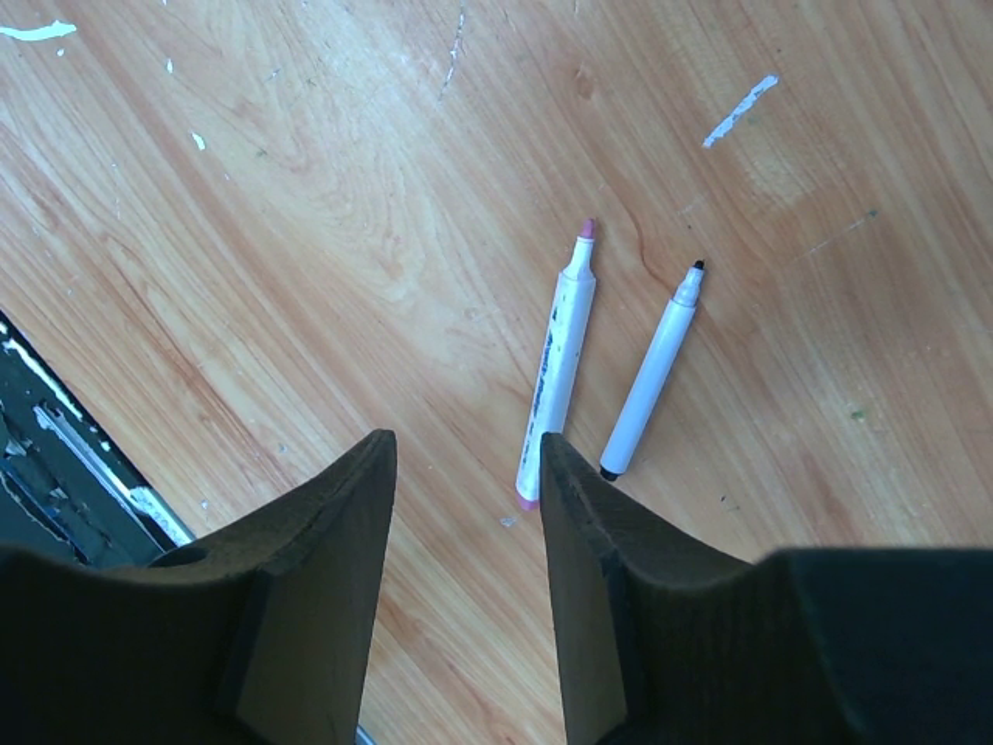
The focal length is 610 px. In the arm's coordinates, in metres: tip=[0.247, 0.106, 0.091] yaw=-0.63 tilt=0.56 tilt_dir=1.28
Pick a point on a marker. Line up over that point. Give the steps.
Marker: pixel (680, 309)
Where the gripper would land: (518, 350)
Offset right in the image ≈ 0.055 m
Offset up in the image ≈ 0.020 m
Image right, in the arm's axes = (cos(yaw), sin(yaw)) = (cos(-0.63), sin(-0.63)) = (0.808, -0.589)
Image up, in the arm's axes = (-sin(yaw), cos(yaw)) = (0.589, 0.808)
Move = offset right × image right + offset up × image up = 0.055 × (0.808, -0.589) + 0.020 × (0.589, 0.808) = (0.056, -0.016) m
Target = tip + move = (0.247, 0.106) + (0.056, -0.016) = (0.303, 0.090) m
Length of the move = √(0.056² + (-0.016)²) = 0.058 m
Lined up to begin with (within 0.02 m)? 0.058 ≥ 0.02, so no
